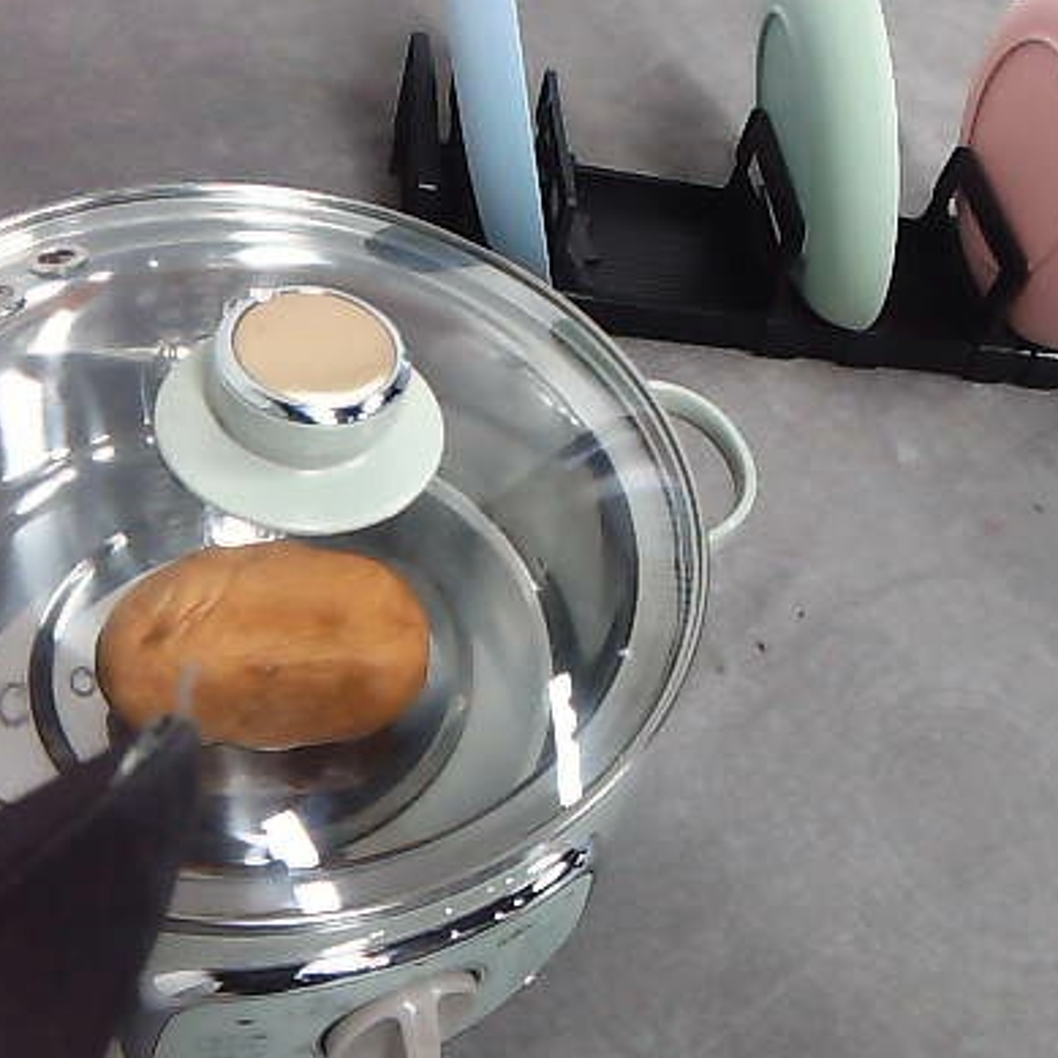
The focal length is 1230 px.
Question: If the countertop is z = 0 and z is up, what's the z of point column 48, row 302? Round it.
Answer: 13 centimeters

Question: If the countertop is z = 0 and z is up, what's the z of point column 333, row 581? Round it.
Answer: 10 centimeters

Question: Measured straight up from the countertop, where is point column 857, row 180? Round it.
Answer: 13 centimeters

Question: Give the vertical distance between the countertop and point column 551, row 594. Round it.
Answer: 6 centimeters

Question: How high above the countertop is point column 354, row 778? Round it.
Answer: 4 centimeters

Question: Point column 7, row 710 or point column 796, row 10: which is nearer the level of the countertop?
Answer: point column 7, row 710

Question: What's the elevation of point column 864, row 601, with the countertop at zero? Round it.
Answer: 0 centimeters

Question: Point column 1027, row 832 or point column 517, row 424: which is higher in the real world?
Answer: point column 517, row 424

